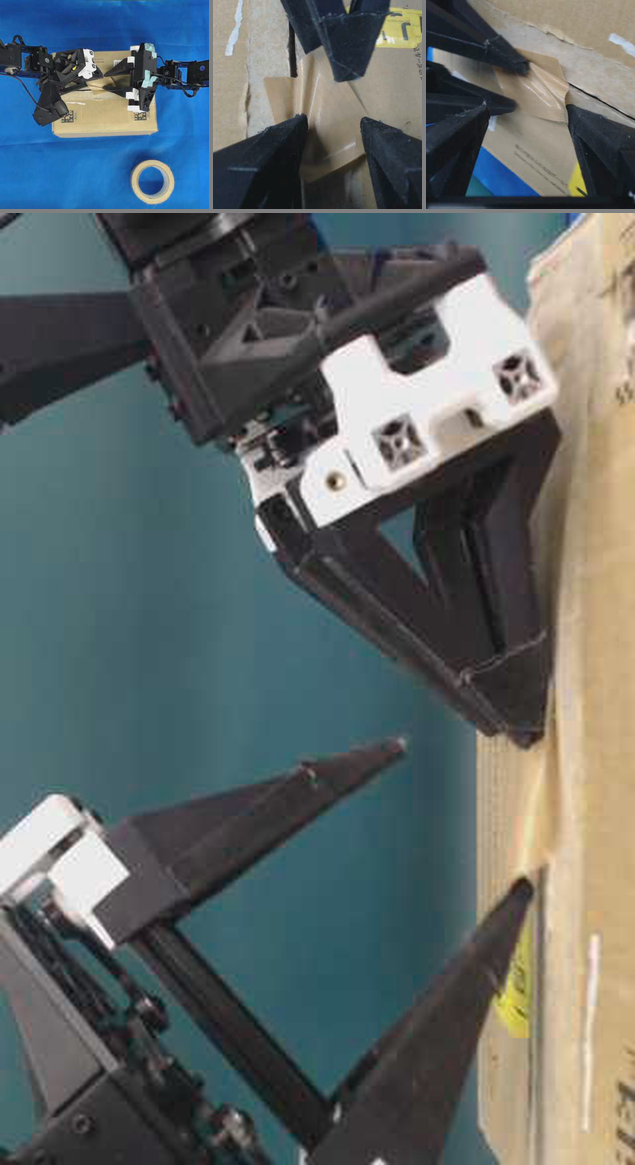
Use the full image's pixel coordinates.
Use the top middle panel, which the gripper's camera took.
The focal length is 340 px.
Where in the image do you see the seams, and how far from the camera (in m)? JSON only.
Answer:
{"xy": [292, 55], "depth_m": 0.197}

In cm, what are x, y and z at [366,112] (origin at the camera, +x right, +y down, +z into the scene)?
(2.8, 0.4, 18.0)

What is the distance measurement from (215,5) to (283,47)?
0.06 m

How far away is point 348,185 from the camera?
159mm

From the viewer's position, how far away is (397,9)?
0.716ft

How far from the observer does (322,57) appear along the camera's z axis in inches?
7.23

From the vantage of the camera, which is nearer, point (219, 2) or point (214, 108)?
point (214, 108)

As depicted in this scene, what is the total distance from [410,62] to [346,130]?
61mm

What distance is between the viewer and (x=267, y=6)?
21.4 centimetres

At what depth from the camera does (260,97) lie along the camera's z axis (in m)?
0.18

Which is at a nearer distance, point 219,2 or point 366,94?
point 366,94

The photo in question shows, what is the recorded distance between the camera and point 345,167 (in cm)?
17.5

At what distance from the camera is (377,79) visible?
19.0 centimetres

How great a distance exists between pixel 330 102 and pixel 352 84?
0.055 ft

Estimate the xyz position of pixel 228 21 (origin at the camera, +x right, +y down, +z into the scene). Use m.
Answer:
(-0.055, -0.052, 0.208)

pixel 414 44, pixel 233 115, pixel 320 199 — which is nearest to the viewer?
pixel 320 199

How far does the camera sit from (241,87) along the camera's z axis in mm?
185
